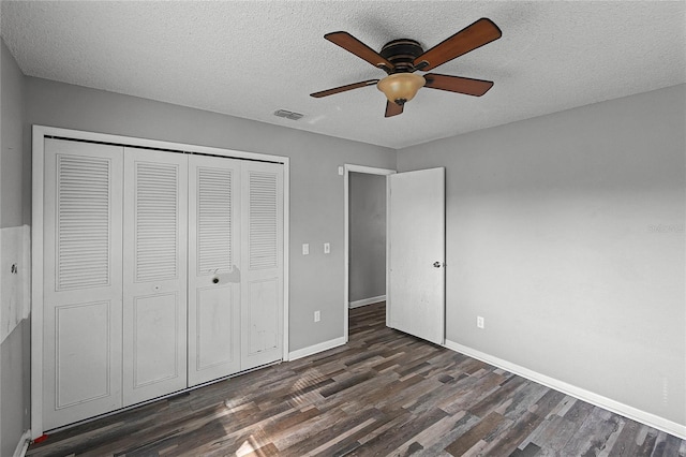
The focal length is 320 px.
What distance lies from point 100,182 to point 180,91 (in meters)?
0.92

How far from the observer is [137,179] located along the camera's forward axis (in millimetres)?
2570

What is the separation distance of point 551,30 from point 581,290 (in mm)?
2121

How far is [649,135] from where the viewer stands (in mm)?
2432

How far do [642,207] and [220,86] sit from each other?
3329mm

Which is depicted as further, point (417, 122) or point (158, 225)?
point (417, 122)

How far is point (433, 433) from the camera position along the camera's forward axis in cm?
228

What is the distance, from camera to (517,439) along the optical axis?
87.9 inches

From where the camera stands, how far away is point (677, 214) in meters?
2.31

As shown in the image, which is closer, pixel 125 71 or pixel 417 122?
pixel 125 71

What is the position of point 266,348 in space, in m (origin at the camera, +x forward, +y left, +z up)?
(3.28, 0.78, -1.22)

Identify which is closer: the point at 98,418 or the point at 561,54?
the point at 561,54

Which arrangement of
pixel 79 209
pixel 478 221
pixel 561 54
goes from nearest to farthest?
pixel 561 54, pixel 79 209, pixel 478 221

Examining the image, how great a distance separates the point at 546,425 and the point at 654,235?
1625 mm

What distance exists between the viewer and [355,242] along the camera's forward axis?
5656 mm

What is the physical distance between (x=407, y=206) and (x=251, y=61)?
8.64 feet

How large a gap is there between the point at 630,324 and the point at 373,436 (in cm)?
216

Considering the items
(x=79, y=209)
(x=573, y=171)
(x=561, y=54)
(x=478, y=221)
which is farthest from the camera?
(x=478, y=221)

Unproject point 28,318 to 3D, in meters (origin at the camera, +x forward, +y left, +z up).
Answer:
(2.17, 2.12, -0.60)

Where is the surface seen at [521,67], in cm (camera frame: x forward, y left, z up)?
(211, -117, 105)

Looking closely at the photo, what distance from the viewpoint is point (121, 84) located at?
2357 millimetres

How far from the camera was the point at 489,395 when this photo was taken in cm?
278

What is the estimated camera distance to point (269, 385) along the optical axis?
2938 mm
